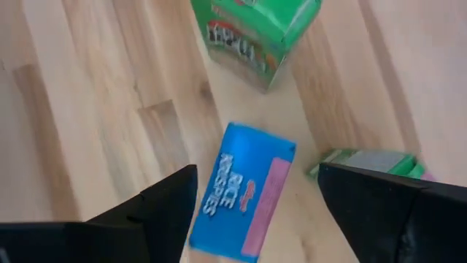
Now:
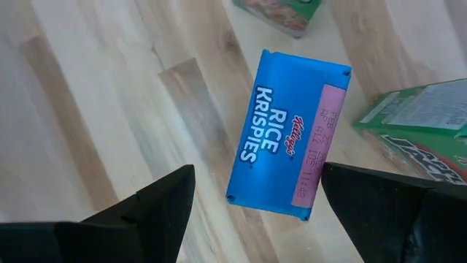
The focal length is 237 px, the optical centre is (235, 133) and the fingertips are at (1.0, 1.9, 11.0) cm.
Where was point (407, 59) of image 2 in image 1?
[354, 121]
